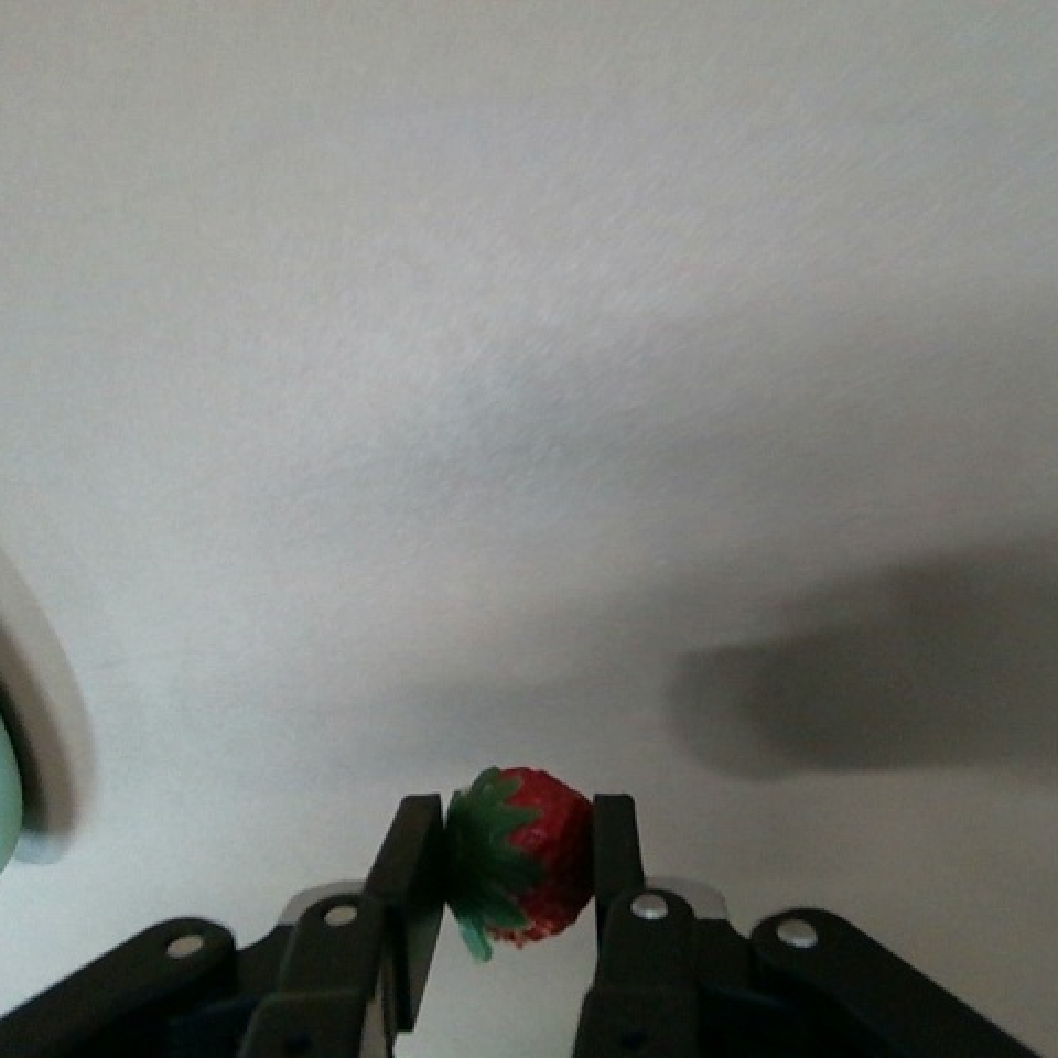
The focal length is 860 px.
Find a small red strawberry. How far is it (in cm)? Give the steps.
Position in the image: (527, 858)
Edges: (517, 768), (517, 946)
Size in pixels = 946 - 768 = 178 px
Real size ~ 3.1 cm
Depth = focal length * real size / size in pixels = 860 * 3.1 / 178 = 15.0 cm
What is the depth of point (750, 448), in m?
0.17
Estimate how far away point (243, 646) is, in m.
0.27
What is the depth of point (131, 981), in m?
0.10
